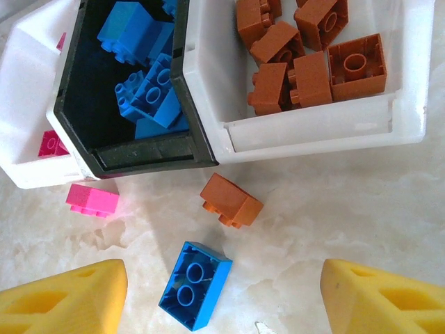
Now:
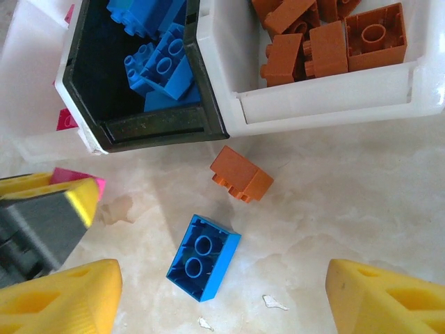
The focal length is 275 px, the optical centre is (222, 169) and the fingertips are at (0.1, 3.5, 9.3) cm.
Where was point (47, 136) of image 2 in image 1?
[38, 163]
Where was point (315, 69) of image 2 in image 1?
[300, 98]
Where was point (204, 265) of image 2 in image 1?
[196, 293]
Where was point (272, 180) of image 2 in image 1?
[262, 205]
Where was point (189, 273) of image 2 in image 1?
[181, 301]
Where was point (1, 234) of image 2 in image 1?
out of view
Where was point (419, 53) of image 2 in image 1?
[398, 84]
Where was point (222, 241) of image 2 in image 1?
[213, 268]
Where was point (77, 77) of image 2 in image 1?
[68, 107]
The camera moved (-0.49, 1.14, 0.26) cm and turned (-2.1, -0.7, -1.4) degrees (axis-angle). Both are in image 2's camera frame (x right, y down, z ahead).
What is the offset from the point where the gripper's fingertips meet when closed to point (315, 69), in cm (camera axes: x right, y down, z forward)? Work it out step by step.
Match in image 1: (300, 98)
Lens distortion: small
Without the rotation = (300, 98) rotated by (2.1, 0.7, 1.4) degrees = (306, 89)
Disparity in y = 89 - 69 = 20 px
Pixels from centre = 89 - 169 = -80 px
Depth = (focal length * move down - pixels from centre * move ahead) / disparity = (275 * 1.14 - (-80) * 0.26) / 20 = (313.5 - (-20.8)) / 20 = 334.3 / 20 = 16.7 cm
Right of the camera = (x - centre x) * depth / focal length = (315 - 222) * 16.7 / 275 = 5.6 cm
Down from the camera = (y - centre y) * depth / focal length = (69 - 169) * 16.7 / 275 = -6.1 cm
Offset = (right, down, depth) - fingertips = (5.6, -6.1, 16.7) - (0.1, 3.5, 9.3) = (5.5, -9.6, 7.4) cm
If I closed now, would that point be between the fingertips? no
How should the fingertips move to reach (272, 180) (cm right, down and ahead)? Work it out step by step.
Match in image 1: (262, 205)
Lens distortion: small
Without the rotation = (262, 205) rotated by (2.1, 0.7, 1.4) degrees = (264, 196)
Disparity in y = 196 - 180 = 16 px
Pixels from centre = 196 - 169 = 27 px
Depth = (focal length * move down - pixels from centre * move ahead) / disparity = (275 * 1.14 - 27 * 0.26) / 16 = (313.5 - 7.02) / 16 = 306.48 / 16 = 19.2 cm
Right of the camera = (x - centre x) * depth / focal length = (272 - 222) * 19.2 / 275 = 3.5 cm
Down from the camera = (y - centre y) * depth / focal length = (180 - 169) * 19.2 / 275 = 0.8 cm
Offset = (right, down, depth) - fingertips = (3.5, 0.8, 19.2) - (0.1, 3.5, 9.3) = (3.4, -2.7, 9.9) cm
If I closed now, would that point be between the fingertips? no
